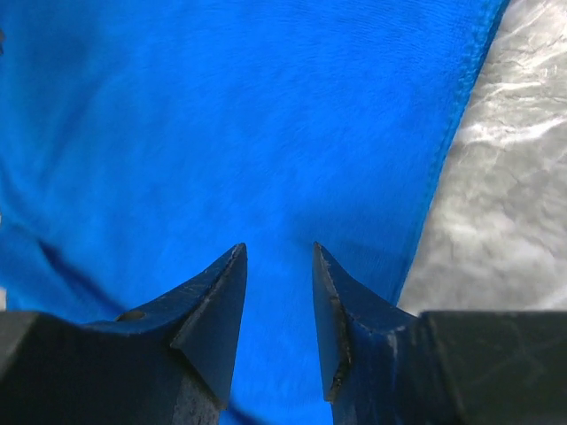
[request] Find how much deeper pixel x=150, y=282 is than pixel x=235, y=215 in this image.
A. 3.2 inches B. 1.4 inches C. 2.1 inches
[reply] B
[request] Find how much deeper pixel x=313, y=239 is than pixel x=471, y=63 in this image.
A. 1.6 inches B. 0.8 inches C. 3.4 inches D. 0.4 inches
[reply] A
[request] How far does pixel x=238, y=135 lie from the point of view of this shot?
A. 10.0 inches B. 6.9 inches
[reply] B
[request] depth from camera for pixel x=271, y=158
A. 11.4 inches B. 6.7 inches C. 4.0 inches
[reply] B
[request] Tell me the distance from the camera to pixel x=260, y=31.
A. 6.2 inches B. 9.9 inches
[reply] A
[request] What distance is there between pixel x=235, y=215 and pixel x=238, y=135?
A. 1.7 inches B. 3.5 inches
[reply] A
[request] Measure the straight-line distance from pixel x=471, y=63 to pixel x=150, y=282.
A. 8.2 inches B. 17.4 inches C. 25.3 inches D. 12.0 inches
[reply] A
